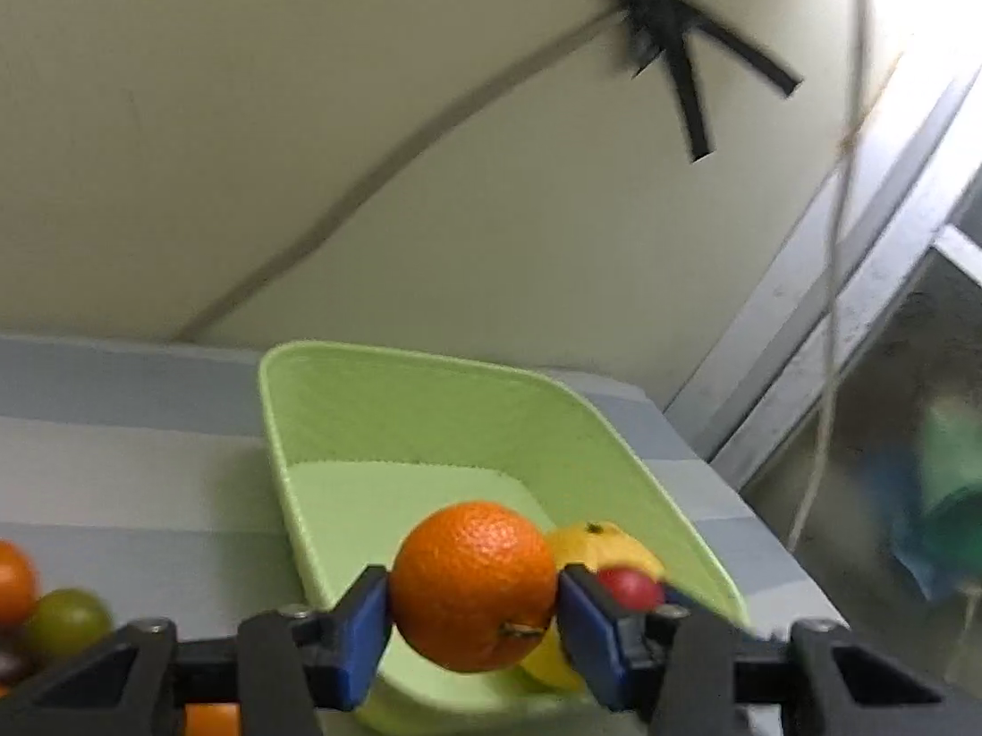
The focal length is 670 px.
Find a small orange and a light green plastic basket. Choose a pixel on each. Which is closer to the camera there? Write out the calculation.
Small orange: at (472, 576), depth ≈ 12.9 cm
Light green plastic basket: at (378, 438), depth ≈ 31.2 cm
Comparison: 12.9 < 31.2
Answer: small orange
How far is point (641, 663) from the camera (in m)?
0.10
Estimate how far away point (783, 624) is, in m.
0.36
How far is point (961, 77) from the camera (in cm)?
40.3
